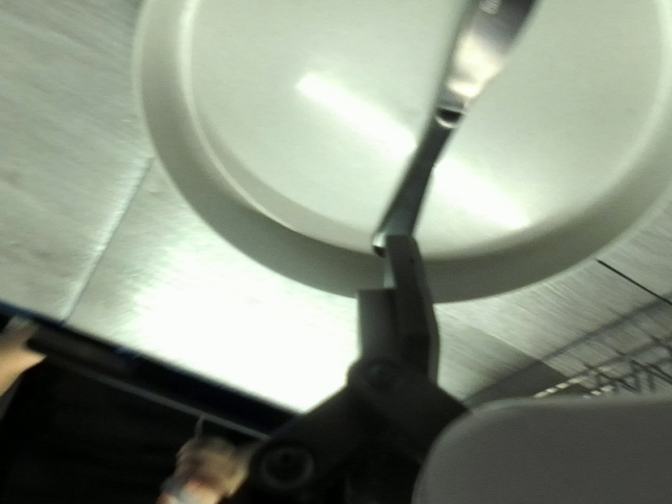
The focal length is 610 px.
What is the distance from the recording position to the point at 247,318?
0.446 m

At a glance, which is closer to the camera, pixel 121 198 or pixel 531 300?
pixel 121 198

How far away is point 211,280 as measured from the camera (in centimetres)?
41.7

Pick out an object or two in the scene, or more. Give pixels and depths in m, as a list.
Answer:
- plate (305, 174): 0.330 m
- knife (475, 66): 0.268 m

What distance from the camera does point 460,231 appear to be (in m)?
0.348

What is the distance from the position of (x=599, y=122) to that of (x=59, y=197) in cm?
30.2

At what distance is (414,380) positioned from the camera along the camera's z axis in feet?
0.350

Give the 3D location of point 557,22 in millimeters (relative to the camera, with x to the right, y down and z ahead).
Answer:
(90, -93, 249)

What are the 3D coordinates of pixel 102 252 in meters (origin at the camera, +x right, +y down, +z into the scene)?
(-0.154, 0.000, 0.407)

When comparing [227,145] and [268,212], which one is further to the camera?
[268,212]

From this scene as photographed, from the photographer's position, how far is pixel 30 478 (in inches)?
39.26

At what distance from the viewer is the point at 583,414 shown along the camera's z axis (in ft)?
0.264

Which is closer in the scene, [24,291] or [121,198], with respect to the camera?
[121,198]

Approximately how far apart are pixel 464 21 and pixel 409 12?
0.023 meters

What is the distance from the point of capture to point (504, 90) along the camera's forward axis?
277mm

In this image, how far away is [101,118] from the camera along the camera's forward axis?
12.61 inches

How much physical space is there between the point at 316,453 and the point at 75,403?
101.8cm

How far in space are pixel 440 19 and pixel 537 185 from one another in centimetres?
10.5
